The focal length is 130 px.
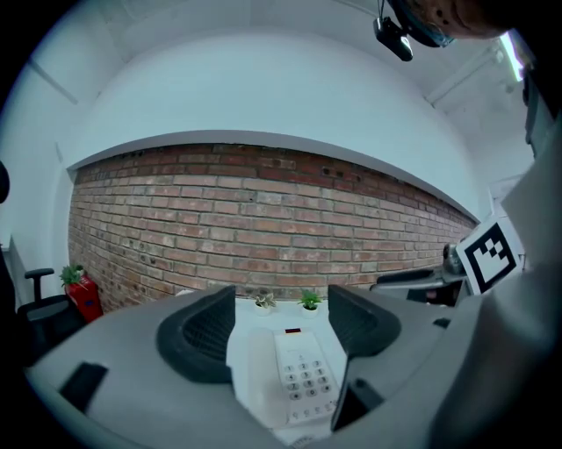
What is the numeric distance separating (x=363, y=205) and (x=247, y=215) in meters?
0.573

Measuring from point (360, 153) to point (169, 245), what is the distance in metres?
0.937

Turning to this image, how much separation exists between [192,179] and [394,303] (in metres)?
0.709

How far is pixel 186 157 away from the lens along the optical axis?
529 mm

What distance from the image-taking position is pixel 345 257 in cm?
58.0

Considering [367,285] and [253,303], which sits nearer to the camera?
[253,303]

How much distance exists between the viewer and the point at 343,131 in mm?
474

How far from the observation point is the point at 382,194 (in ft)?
2.074

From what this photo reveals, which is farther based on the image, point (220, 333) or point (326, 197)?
point (326, 197)

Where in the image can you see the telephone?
[303, 373]

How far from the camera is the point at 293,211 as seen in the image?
0.568m

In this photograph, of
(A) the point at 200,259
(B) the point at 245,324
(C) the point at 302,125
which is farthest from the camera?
(A) the point at 200,259

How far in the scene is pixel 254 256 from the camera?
53.5cm

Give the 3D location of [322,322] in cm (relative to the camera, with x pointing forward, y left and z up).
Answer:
(38.9, -14.4, -34.7)

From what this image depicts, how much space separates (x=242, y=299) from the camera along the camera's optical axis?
50.5cm

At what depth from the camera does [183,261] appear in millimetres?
499

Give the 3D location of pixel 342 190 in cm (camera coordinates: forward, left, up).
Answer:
(60.2, -30.0, 15.9)

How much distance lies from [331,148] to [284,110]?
0.256 metres
